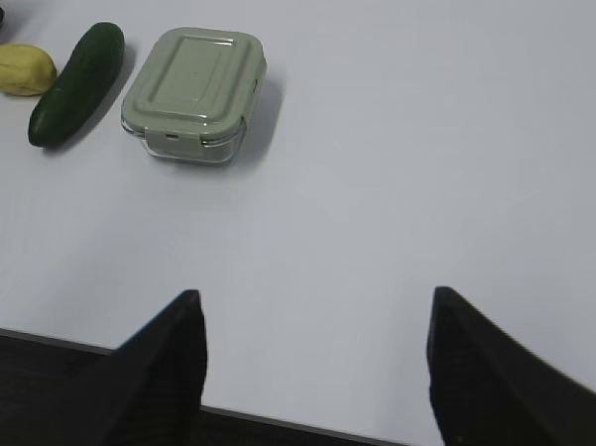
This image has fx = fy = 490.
Operator: Would rotating the camera to the left push the cucumber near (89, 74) further from the centre of view?
Robot: no
Operator: Suppose the left side of the image were blacked out. Would the cucumber be hidden?
Robot: yes
Operator: Compared with the left side of the image, does the right side show less or more of the sage-green lunch box near (190, 99)?
Robot: less
